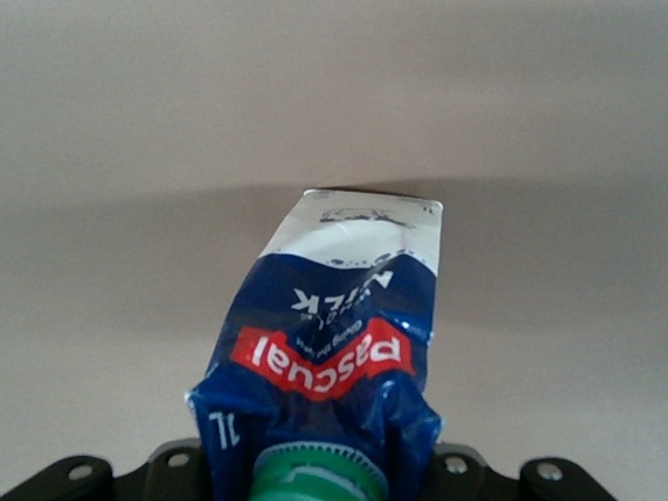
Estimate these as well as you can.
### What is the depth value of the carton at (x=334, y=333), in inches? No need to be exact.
5 inches

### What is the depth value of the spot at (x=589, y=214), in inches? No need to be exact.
11 inches

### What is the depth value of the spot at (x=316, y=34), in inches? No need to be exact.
10 inches

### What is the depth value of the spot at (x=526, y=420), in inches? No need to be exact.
15 inches

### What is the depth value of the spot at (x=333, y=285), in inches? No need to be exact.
6 inches

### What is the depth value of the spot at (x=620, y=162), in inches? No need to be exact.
11 inches

